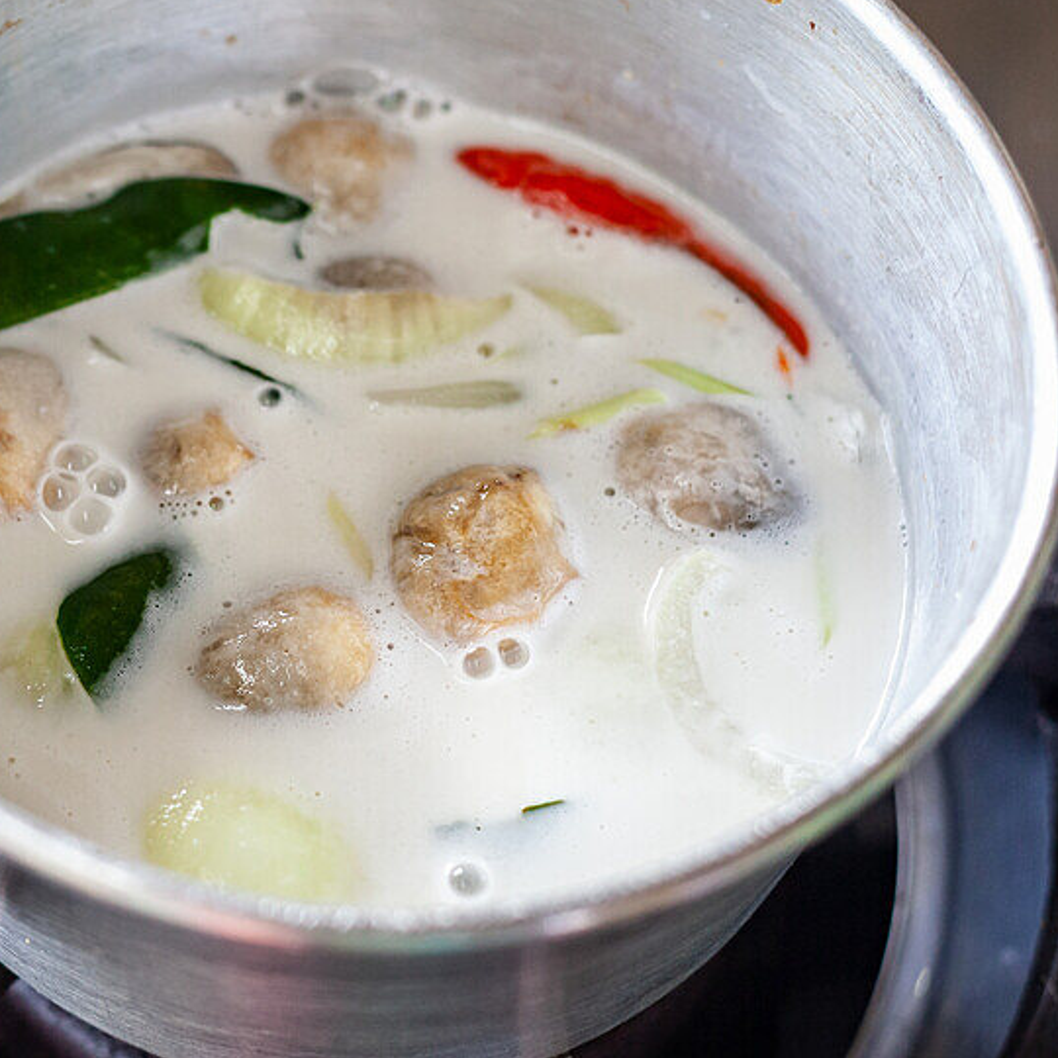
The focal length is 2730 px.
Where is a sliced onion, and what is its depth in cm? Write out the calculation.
Location: (690, 682)
Edge pixels: (657, 573), (776, 794)
Apparent span = sqrt((776 - 657)^2 + (794 - 573)^2) = 251 px
Physical span ≈ 3.1 cm
Depth = focal length * physical span / apparent span = 2730 * 3.1 / 251 = 33.7 cm
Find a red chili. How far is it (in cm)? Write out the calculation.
Location: (625, 218)
Edge pixels: (465, 149), (810, 343)
Apparent span = sqrt((810 - 465)^2 + (343 - 149)^2) = 396 px
Physical span ≈ 5.6 cm
Depth = focal length * physical span / apparent span = 2730 * 5.6 / 396 = 38.6 cm
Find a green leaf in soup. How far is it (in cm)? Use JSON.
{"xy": [93, 247], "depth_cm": 37.8}
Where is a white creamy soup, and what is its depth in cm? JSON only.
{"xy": [371, 518], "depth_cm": 35.2}
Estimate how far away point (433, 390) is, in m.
0.365
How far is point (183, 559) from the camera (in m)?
0.349
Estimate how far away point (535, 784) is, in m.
0.329
